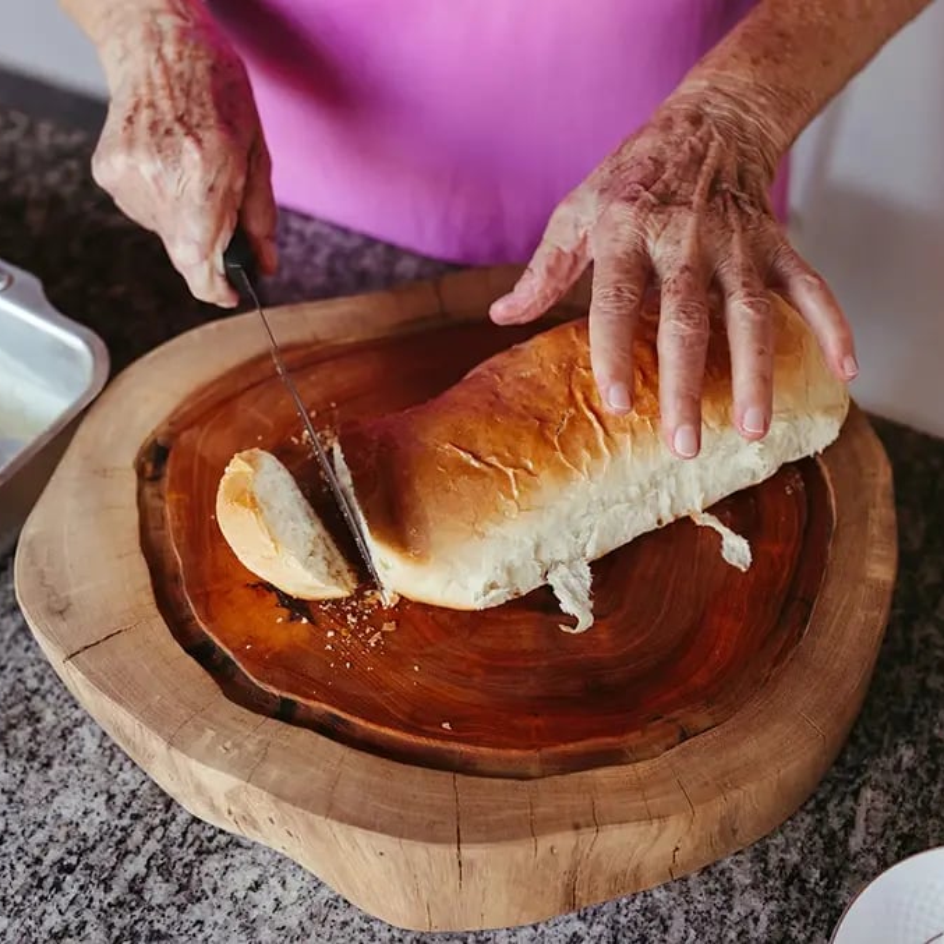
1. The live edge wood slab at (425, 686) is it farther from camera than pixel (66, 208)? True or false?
false
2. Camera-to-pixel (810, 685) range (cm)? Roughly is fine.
76 cm
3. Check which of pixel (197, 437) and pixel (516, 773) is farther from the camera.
pixel (197, 437)
